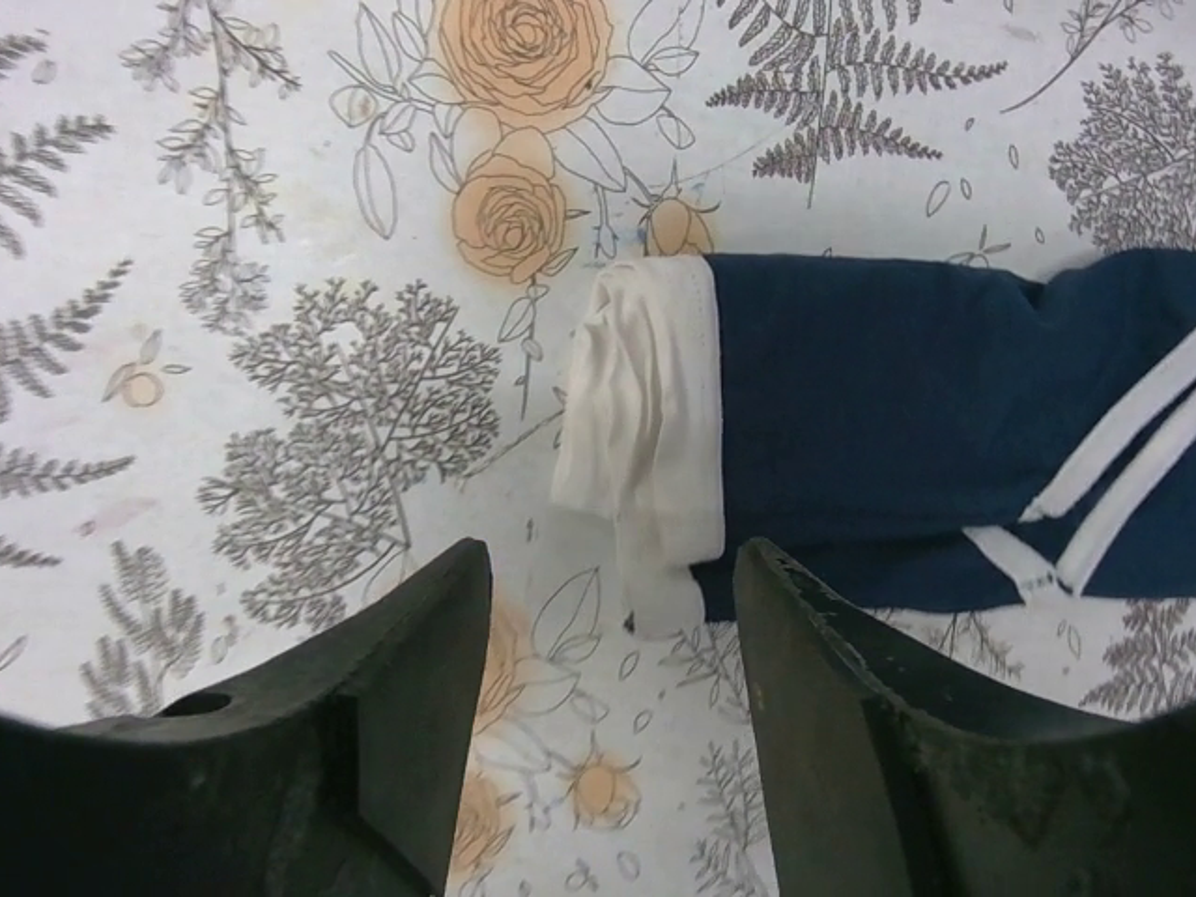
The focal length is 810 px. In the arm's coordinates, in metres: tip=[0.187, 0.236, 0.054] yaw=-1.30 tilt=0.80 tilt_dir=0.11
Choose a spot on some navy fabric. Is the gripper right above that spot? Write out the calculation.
Navy fabric: at (924, 374)
Going straight down, the gripper lands at: (581, 517)
Error right in the picture ≈ 0.077 m
Error up in the picture ≈ 0.035 m
Picture right, in the arm's axes = (cos(yaw), sin(yaw)) = (cos(-1.30), sin(-1.30)) = (0.267, -0.964)
Picture up, in the arm's axes = (-sin(yaw), cos(yaw)) = (0.964, 0.267)
Move = error right * picture right + error up * picture up = 0.077 * (0.267, -0.964) + 0.035 * (0.964, 0.267) = (0.054, -0.065) m
Goal = tip + move = (0.187, 0.236) + (0.054, -0.065) = (0.241, 0.171) m
Distance to move = sqrt(0.054^2 + (-0.065)^2) = 0.085 m
Lined up (within 0.02 m)? 0.085 >= 0.02, so no
